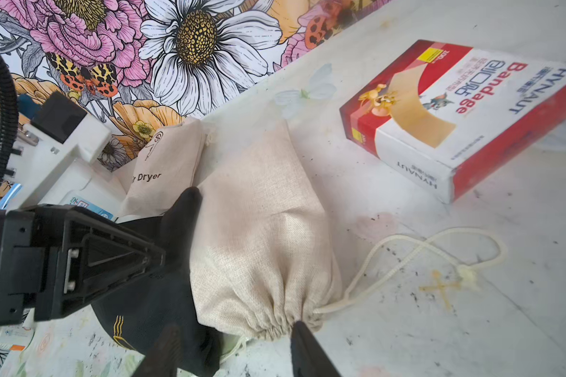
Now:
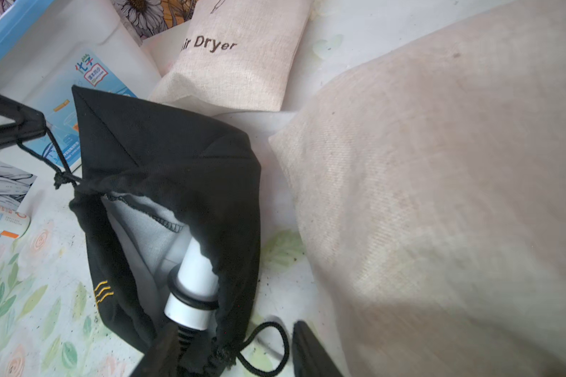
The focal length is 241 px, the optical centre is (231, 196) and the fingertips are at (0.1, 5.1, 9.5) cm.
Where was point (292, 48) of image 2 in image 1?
[191, 168]
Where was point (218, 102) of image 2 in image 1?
[155, 207]
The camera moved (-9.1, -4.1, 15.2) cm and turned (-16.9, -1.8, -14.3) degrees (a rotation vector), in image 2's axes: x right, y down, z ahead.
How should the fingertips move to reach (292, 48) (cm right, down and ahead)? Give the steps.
Same point in image 1: (191, 168)
Lens distortion: small
Corrected for the turn = (191, 168) rotated by (16.9, 1.8, 14.3) degrees = (214, 83)
Parallax in x = 214 − 292 = -78 px
Pixels from centre = 214 − 231 = -17 px
Depth = (focal length × move right − pixels from centre × move ahead) ÷ parallax = (241 × (-9.1) − (-17) × 15.2) ÷ (-78) = (-2193.1 − (-258.4)) ÷ (-78) = -1934.7 ÷ (-78) = 24.8 cm
Right of the camera ≈ 6.2 cm
Down from the camera ≈ -14.4 cm
From the fingertips = (right, down, depth) − fingertips = (6.2, -14.4, 24.8) − (0.1, 5.1, 9.5) = (6.1, -19.5, 15.3) cm
Between the fingers? no
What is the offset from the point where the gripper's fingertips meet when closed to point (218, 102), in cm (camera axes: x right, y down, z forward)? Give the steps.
Same point in image 1: (155, 207)
Lens distortion: small
Corrected for the turn = (155, 207) rotated by (16.9, 1.8, 14.3) degrees = (169, 116)
Parallax in x = 169 − 218 = -49 px
Pixels from centre = 169 − 231 = -62 px
Depth = (focal length × move right − pixels from centre × move ahead) ÷ parallax = (241 × (-9.1) − (-62) × 15.2) ÷ (-49) = (-2193.1 − (-942.4)) ÷ (-49) = -1250.7 ÷ (-49) = 25.5 cm
Right of the camera ≈ -1.5 cm
Down from the camera ≈ -9.3 cm
From the fingertips = (right, down, depth) − fingertips = (-1.5, -9.3, 25.5) − (0.1, 5.1, 9.5) = (-1.6, -14.4, 16.0) cm
Between the fingers? no
